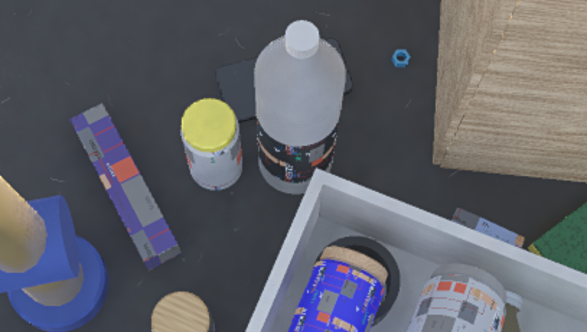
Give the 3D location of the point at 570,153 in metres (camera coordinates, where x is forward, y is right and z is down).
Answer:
(1.029, 0.308, -0.014)

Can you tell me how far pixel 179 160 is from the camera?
1.107 m

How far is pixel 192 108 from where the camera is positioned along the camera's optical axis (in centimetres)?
98.3

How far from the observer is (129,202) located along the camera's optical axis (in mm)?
1048

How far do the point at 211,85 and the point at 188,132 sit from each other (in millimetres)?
179

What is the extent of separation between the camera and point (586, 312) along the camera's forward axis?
1.010m

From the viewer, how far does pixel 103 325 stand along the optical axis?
40.89 inches

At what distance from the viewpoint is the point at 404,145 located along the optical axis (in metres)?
1.119

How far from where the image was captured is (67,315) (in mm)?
1007

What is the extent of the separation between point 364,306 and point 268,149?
7.70 inches

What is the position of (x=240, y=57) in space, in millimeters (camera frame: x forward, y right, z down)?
(1156, -66, -135)

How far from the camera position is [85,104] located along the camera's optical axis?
113.0cm
